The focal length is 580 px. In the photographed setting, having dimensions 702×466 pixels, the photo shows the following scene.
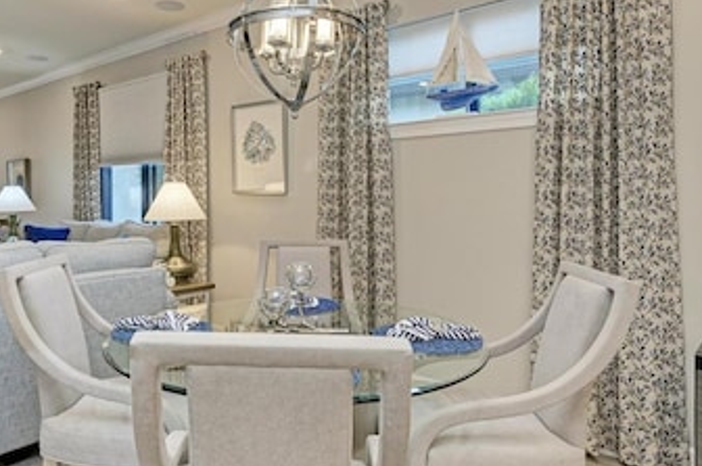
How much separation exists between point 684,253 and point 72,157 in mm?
5992

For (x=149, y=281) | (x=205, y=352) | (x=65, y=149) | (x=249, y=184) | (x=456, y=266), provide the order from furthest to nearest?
(x=65, y=149) > (x=249, y=184) > (x=456, y=266) > (x=149, y=281) > (x=205, y=352)

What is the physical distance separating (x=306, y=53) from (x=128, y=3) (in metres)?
2.97

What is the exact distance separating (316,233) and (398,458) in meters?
2.99

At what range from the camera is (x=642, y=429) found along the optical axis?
2.95 metres

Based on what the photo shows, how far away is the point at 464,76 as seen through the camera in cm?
311

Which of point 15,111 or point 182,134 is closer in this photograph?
point 182,134

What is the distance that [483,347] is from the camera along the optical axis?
2.19m

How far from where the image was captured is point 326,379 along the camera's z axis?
3.38ft

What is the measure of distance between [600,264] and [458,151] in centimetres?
99

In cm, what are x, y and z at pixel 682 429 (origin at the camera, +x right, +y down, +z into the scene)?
(144, 86, 292)

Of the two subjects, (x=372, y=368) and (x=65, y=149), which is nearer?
(x=372, y=368)

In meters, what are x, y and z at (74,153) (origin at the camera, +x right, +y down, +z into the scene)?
(-3.20, -0.92, 6.20)

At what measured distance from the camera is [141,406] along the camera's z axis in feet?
3.54

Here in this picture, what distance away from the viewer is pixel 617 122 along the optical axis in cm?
296

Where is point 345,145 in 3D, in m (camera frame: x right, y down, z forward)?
(-0.06, -0.60, 3.91)

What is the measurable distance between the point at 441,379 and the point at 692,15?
6.95 feet

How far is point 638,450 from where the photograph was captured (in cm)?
297

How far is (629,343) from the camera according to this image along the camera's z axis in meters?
2.95

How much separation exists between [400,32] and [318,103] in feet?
2.38

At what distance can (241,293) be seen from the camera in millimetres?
4705

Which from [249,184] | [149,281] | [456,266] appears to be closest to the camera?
[149,281]

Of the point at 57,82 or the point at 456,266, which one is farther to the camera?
the point at 57,82
